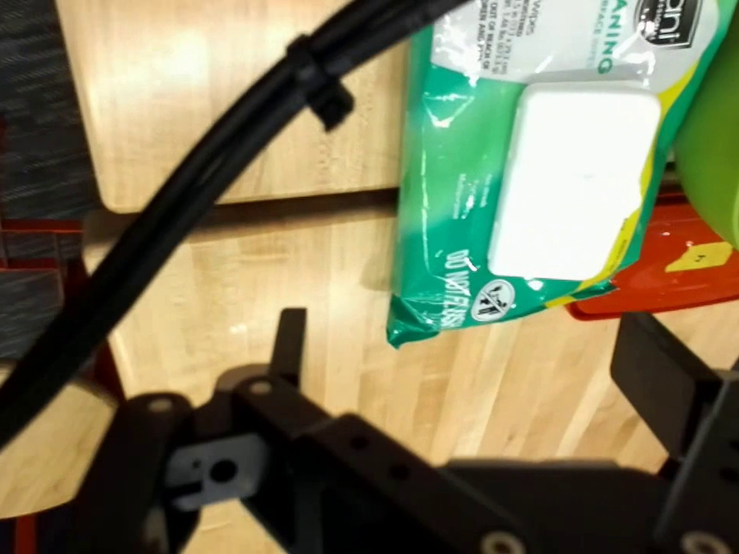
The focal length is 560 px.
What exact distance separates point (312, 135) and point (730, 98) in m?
0.20

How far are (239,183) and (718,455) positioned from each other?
0.24m

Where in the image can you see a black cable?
(232, 151)

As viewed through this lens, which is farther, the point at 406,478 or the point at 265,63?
the point at 265,63

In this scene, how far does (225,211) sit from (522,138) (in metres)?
0.16

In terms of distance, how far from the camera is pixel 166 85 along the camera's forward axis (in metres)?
0.24

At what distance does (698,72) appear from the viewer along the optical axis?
27.3 centimetres

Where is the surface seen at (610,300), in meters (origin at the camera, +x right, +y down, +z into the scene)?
(0.188, 0.018, 0.443)

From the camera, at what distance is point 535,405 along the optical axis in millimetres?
537

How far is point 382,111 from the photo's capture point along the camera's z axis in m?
0.29

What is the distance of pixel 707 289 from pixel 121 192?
45.7cm

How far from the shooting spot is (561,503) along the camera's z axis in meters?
0.09

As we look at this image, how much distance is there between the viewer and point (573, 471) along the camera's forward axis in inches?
3.85

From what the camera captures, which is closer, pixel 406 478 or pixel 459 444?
pixel 406 478

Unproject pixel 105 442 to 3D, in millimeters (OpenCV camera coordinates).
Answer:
(-46, 29, 99)

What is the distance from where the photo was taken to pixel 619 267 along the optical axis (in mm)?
351

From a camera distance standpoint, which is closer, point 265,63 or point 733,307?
point 265,63

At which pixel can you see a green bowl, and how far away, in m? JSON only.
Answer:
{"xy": [712, 154], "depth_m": 0.287}

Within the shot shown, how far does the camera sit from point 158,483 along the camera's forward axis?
0.09 meters
